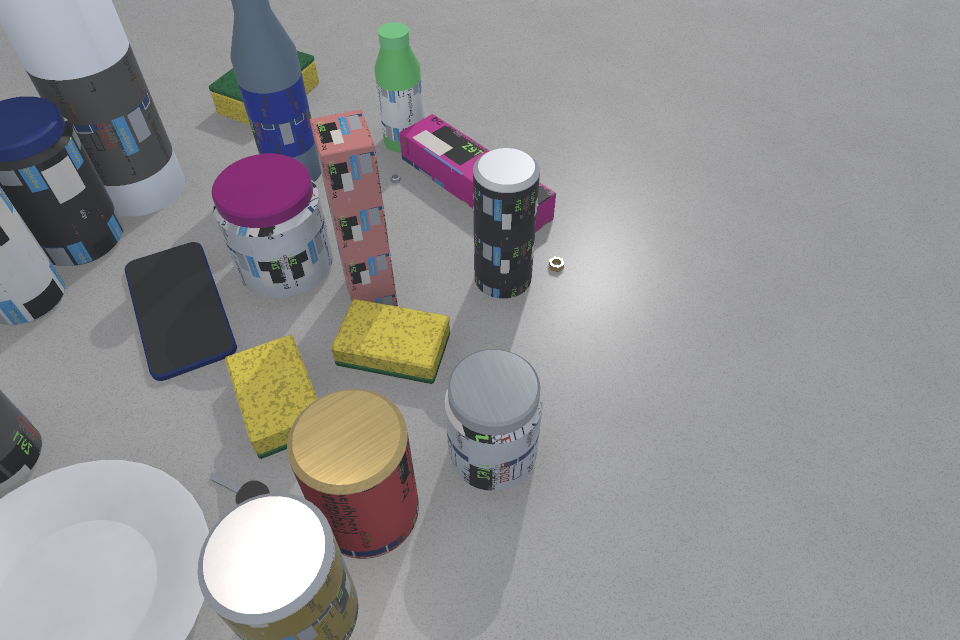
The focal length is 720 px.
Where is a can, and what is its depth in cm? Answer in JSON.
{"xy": [504, 221], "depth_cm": 57.3}
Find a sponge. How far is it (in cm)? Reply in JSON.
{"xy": [392, 341], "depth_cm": 59.1}
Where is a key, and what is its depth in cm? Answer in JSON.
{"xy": [243, 490], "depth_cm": 53.1}
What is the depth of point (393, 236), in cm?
70.4
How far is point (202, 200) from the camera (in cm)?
73.9
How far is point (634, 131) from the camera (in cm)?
81.0
